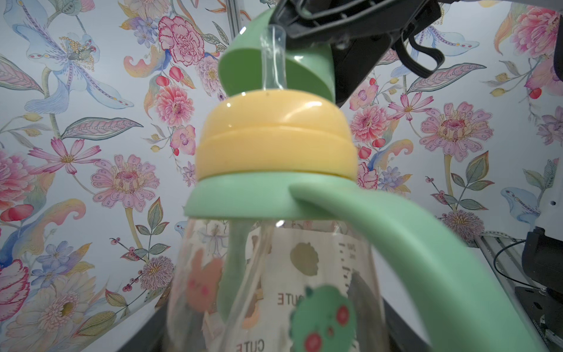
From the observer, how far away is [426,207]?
24.00 inches

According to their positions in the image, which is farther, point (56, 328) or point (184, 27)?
point (184, 27)

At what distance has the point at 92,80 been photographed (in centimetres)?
46.5

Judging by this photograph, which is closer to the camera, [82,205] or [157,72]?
[82,205]

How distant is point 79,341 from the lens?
42.7 centimetres

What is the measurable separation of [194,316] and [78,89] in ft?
2.062

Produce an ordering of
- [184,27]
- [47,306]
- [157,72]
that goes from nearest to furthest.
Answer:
[47,306]
[157,72]
[184,27]

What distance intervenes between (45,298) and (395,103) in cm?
94.3

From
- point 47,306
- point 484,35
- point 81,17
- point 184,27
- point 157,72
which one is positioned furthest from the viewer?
point 184,27

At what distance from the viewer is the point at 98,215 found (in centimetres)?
46.7

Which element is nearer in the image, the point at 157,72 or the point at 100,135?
the point at 100,135

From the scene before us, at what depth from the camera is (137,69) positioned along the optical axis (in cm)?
54.4

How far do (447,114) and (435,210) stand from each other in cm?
26.0

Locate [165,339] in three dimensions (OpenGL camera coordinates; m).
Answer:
(-0.034, -0.044, -0.058)

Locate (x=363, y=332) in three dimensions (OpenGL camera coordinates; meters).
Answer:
(0.024, -0.043, -0.059)

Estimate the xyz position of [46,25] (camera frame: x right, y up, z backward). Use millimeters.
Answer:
(-495, 296, -404)

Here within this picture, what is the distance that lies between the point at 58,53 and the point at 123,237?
414 mm

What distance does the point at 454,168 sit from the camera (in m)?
0.558

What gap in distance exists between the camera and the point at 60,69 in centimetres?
41.9

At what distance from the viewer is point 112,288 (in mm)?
482

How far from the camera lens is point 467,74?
507mm

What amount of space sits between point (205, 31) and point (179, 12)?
0.098 m

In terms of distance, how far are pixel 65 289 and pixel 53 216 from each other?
14.6cm
